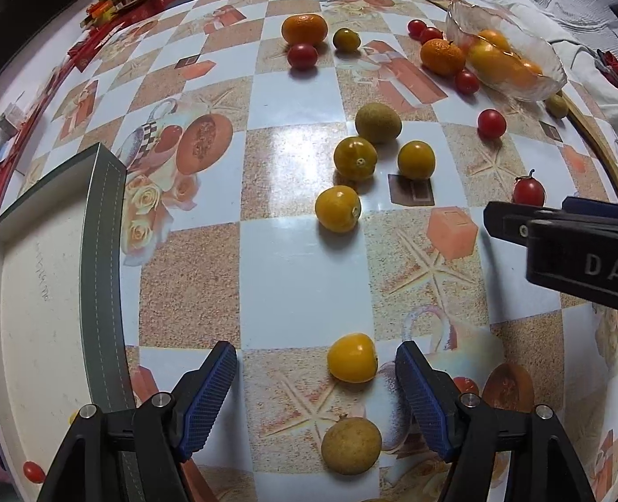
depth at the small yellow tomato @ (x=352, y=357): 10.3 cm
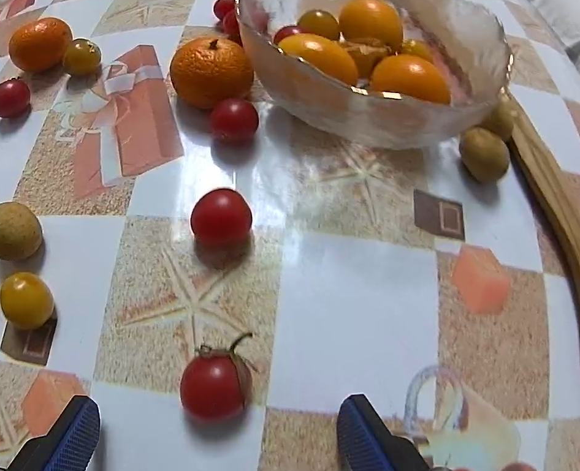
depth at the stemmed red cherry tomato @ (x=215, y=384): 10.2 cm
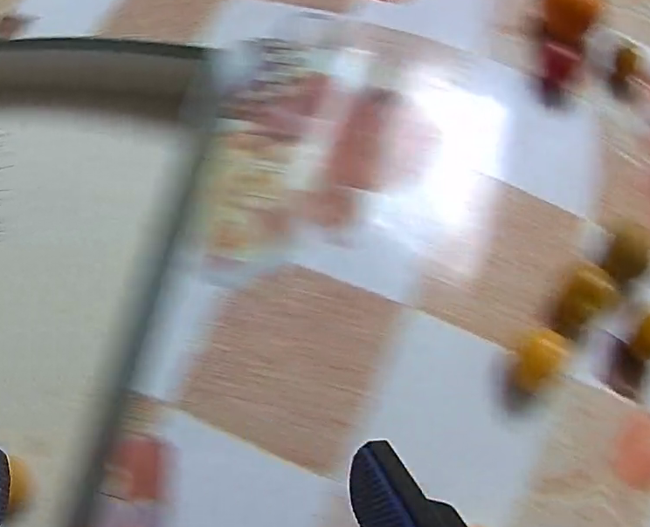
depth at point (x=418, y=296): 19.5 cm
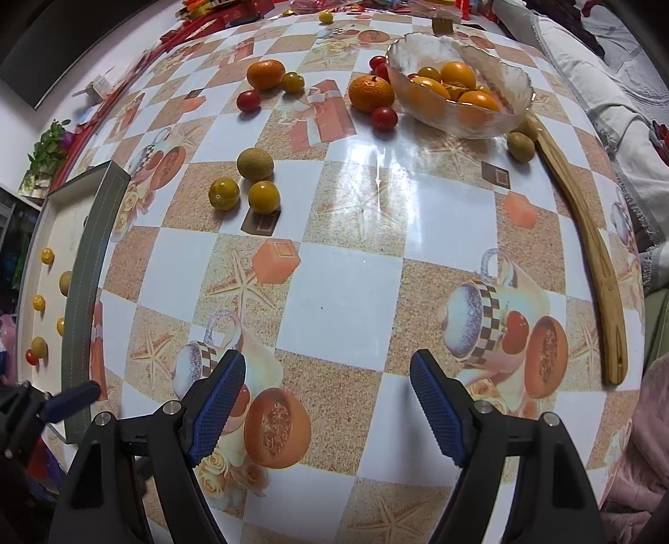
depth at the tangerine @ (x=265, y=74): 19.8 cm
